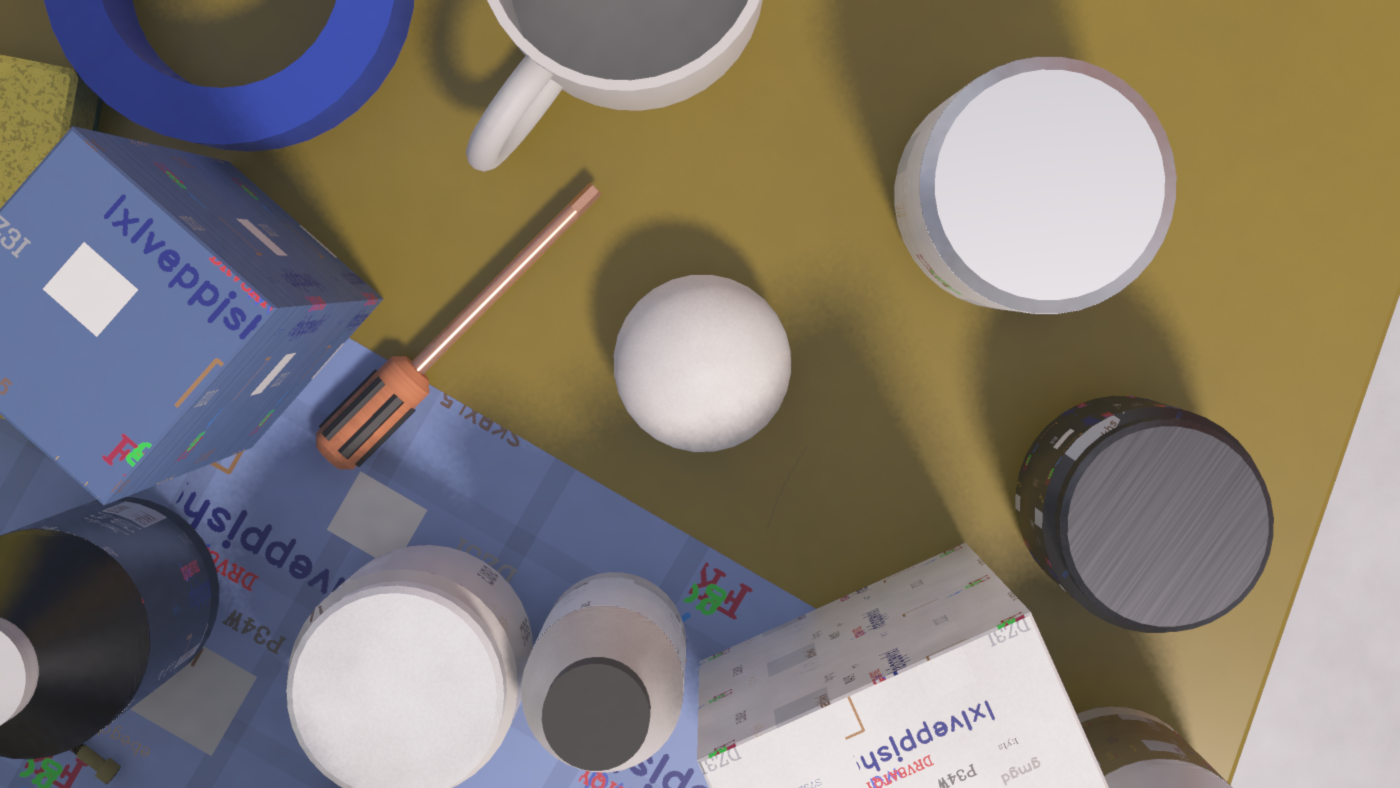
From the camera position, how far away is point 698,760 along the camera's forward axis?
68.1 centimetres

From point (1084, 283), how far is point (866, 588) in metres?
0.156

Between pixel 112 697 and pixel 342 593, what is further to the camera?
pixel 342 593

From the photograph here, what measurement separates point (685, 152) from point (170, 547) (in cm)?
20.9

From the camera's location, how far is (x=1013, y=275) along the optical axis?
0.739 meters

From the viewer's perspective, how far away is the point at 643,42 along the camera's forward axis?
84.1 cm

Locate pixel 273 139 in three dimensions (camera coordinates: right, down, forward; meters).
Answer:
(-0.134, -0.080, 0.811)

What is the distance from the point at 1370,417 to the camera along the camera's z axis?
1569mm

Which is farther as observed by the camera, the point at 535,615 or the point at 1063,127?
the point at 535,615

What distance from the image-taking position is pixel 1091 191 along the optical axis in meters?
0.737

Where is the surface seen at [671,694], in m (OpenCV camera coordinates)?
(-0.008, 0.087, 0.747)

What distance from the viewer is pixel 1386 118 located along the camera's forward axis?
33.29 inches

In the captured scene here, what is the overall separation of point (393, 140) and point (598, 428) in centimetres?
11.6

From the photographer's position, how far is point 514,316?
850mm

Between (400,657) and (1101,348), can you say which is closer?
(400,657)

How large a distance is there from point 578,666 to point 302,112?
20.5cm

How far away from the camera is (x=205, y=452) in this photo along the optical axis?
0.746 meters
